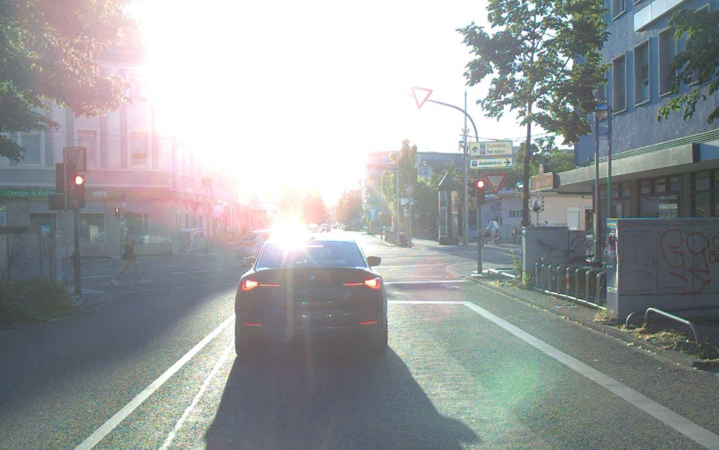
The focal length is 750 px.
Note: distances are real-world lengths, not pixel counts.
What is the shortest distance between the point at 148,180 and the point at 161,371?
39.2 meters

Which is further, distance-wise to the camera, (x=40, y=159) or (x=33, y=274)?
(x=40, y=159)

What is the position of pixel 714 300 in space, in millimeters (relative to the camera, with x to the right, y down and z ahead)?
(5882, 1193, 12083)

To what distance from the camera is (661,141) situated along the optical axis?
21.5 meters

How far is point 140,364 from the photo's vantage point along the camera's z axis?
8951 millimetres

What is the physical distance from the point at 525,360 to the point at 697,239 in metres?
5.15

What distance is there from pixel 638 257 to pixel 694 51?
349 centimetres

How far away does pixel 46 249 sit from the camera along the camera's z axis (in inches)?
653

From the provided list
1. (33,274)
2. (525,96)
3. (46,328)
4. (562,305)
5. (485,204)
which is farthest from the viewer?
(485,204)

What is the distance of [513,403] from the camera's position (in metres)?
6.53

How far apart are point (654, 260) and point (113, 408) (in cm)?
898

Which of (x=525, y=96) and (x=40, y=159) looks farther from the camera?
(x=40, y=159)

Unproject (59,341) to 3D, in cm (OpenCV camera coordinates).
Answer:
(-437, 162, 1113)

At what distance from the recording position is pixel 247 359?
8.89 metres

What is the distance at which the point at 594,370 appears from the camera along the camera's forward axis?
8142 mm

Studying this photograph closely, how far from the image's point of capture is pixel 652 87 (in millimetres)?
21722

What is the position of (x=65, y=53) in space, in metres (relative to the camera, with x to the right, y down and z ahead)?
(-5.51, -3.06, 14.34)

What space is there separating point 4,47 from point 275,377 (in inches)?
358

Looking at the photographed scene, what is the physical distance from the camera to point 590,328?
38.8ft

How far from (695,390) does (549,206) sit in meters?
53.7

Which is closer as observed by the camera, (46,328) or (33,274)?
(46,328)

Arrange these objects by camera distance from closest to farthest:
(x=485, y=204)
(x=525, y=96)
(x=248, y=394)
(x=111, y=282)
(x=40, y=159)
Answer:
(x=248, y=394) < (x=525, y=96) < (x=111, y=282) < (x=40, y=159) < (x=485, y=204)

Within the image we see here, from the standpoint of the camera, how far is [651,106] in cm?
2170
